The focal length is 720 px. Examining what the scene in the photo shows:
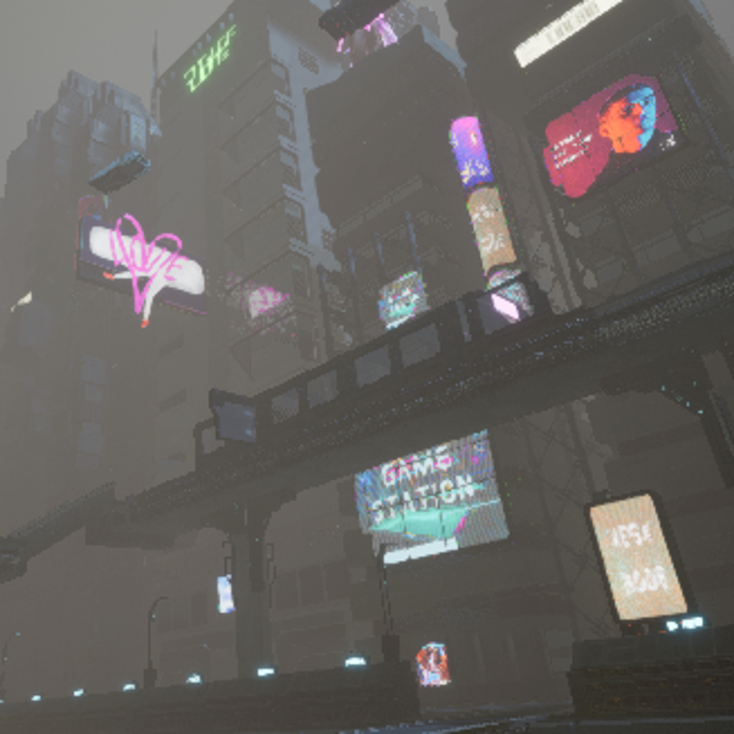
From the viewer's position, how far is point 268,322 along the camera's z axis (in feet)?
206

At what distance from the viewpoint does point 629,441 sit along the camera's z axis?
37243mm

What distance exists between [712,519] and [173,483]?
27.2 m

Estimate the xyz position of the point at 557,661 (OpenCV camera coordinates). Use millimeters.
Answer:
(8632, 13460, 37080)

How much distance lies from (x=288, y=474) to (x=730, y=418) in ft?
68.1

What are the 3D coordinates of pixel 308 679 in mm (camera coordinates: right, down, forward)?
(-2768, 13218, 32826)

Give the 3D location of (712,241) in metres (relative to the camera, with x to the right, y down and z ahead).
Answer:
(16.18, -6.27, 35.94)

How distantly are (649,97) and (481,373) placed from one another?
17835mm

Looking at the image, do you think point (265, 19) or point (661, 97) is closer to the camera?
point (661, 97)

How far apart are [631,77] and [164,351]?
5206 centimetres

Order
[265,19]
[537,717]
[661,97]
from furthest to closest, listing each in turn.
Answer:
[265,19], [661,97], [537,717]

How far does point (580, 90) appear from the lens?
40503 mm

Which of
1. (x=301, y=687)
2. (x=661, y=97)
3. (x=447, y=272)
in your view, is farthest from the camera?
(x=447, y=272)

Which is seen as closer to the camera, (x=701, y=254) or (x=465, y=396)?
(x=465, y=396)

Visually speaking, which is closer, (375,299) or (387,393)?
(387,393)

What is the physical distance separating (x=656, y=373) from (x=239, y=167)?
53.3 meters

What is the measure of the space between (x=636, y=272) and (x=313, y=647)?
33.2 m

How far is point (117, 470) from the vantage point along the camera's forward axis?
243 feet

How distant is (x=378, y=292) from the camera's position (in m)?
50.2

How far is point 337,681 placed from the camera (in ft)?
104

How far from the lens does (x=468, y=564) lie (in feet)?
132

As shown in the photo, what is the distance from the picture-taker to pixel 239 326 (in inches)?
2574

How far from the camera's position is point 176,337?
7254cm
